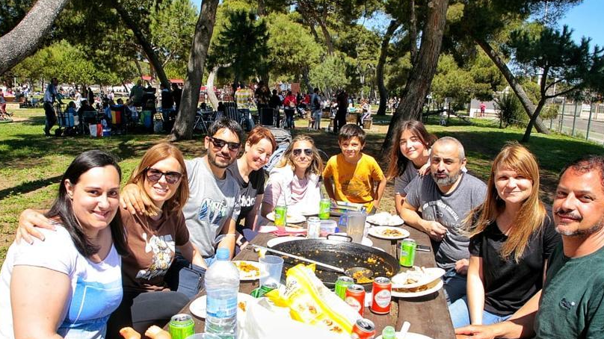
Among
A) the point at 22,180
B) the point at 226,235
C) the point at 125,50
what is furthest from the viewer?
the point at 125,50

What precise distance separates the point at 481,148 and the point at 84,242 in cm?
1427

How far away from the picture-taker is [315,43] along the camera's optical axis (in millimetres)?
34857

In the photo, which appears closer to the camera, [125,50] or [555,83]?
[555,83]

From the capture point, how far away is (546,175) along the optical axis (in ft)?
34.2

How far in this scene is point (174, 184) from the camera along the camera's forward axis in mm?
2667

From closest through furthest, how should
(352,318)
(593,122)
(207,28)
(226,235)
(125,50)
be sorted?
(352,318) → (226,235) → (207,28) → (125,50) → (593,122)

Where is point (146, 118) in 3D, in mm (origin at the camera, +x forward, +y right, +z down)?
(16603, -5752, -1878)

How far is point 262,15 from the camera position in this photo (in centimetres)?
2986

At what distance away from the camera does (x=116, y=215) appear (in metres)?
2.23

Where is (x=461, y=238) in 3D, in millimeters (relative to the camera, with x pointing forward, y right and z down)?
(3312, 1181, 516)

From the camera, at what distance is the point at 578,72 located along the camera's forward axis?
15788mm

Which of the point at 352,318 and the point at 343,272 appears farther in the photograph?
the point at 343,272

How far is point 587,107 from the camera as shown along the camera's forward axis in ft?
170

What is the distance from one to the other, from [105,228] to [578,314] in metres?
2.11

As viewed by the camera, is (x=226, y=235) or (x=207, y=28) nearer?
(x=226, y=235)

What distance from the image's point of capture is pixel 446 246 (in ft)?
11.1

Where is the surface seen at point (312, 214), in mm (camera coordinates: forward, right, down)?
(3892, 93, 399)

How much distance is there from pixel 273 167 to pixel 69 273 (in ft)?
10.9

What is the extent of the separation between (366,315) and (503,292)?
3.79ft

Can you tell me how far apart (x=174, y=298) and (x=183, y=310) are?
71 cm

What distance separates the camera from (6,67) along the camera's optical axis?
659 cm

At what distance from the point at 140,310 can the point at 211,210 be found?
100 centimetres
